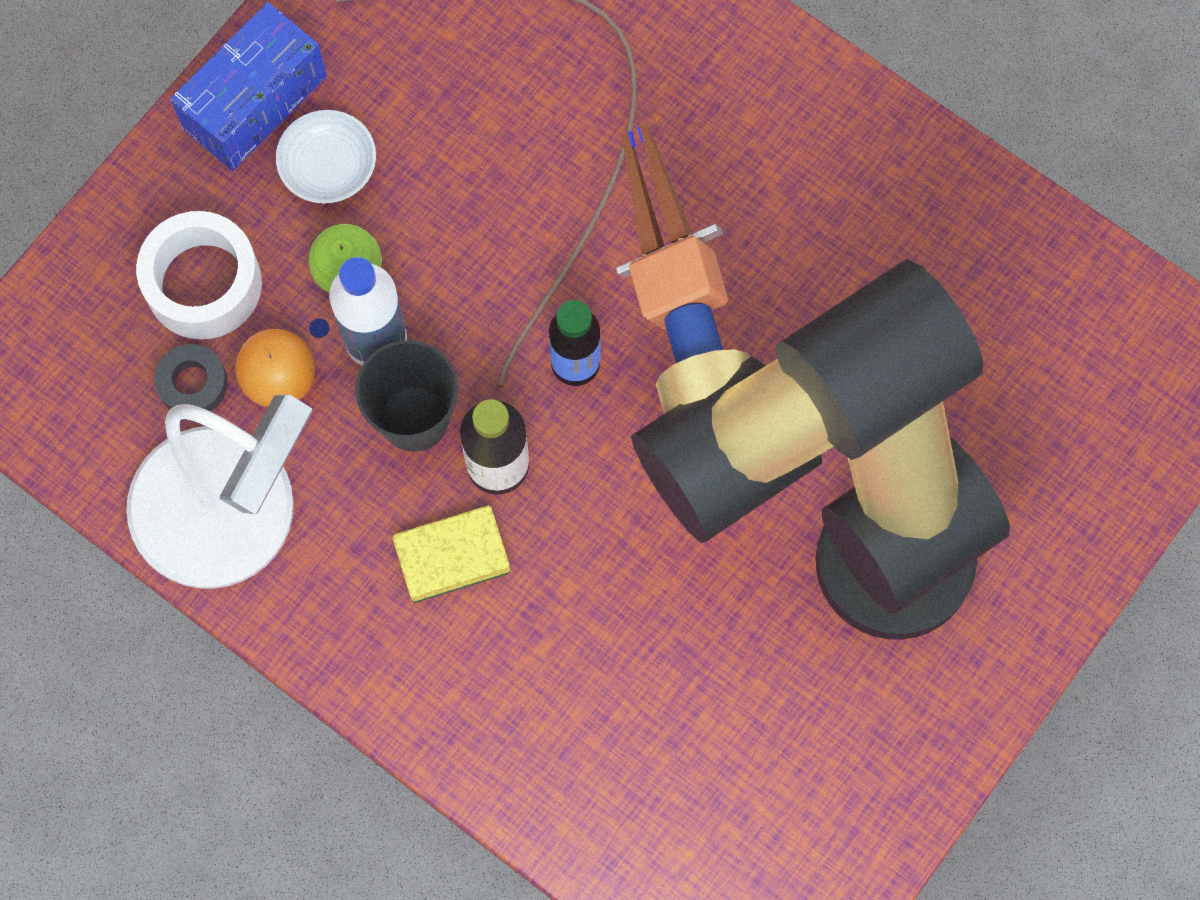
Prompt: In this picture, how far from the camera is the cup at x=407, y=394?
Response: about 2.18 m

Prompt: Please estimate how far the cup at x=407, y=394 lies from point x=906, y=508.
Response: about 0.51 m

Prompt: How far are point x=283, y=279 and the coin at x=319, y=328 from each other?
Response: about 0.06 m

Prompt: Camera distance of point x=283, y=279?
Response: about 2.21 m

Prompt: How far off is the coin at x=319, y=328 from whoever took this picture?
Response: about 2.20 m

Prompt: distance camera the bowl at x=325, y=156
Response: about 2.24 m

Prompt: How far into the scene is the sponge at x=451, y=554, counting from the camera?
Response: about 2.11 m

